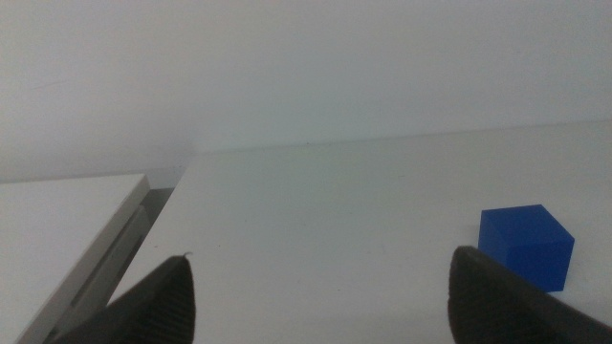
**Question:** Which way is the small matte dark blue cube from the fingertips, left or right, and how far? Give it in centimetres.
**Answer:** Right: 15.7 cm.

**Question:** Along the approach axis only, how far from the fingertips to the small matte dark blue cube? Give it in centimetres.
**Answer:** About 17.9 cm.

